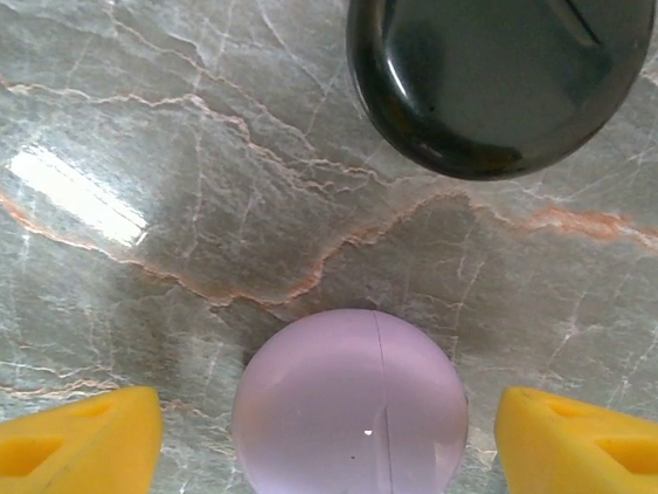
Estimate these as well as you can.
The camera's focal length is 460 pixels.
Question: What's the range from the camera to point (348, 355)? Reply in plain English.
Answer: By my estimate, point (348, 355) is 0.09 m from the camera.

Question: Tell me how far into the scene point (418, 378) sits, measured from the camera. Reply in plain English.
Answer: The camera is separated from point (418, 378) by 0.09 m.

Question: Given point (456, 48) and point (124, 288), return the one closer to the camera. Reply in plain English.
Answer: The nearer to the camera, of point (456, 48) and point (124, 288), is point (456, 48).

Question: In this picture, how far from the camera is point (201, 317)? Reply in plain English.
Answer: Point (201, 317) sits 0.10 m from the camera.

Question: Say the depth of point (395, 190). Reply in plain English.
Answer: The distance between the lens and point (395, 190) is 0.09 m.

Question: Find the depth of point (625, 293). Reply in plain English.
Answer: The range from the camera to point (625, 293) is 0.10 m.

